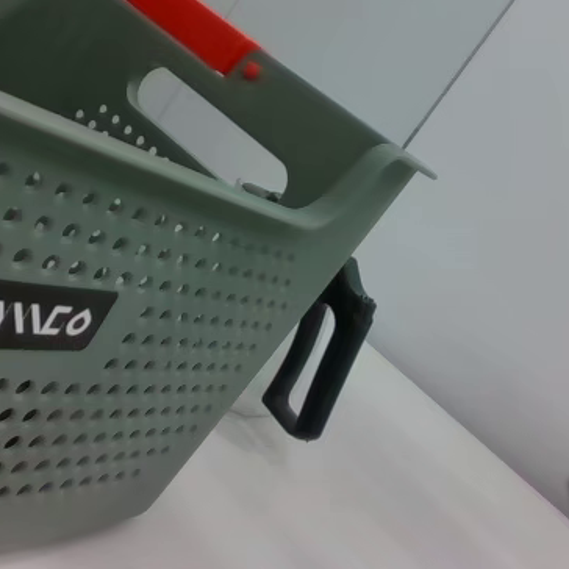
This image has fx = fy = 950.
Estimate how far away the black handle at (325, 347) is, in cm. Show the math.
Physical size ≈ 9.6 cm
Opposite edges: (285, 428), (359, 280)
Size in the image = √((359 − 285)² + (428 − 280)²) = 165 px
Distance = focal length × physical size ÷ size in the image = 950 × 9.6 ÷ 165 = 55.3 cm
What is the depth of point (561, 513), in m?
0.871
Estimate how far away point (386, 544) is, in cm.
54.6
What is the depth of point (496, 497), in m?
0.762
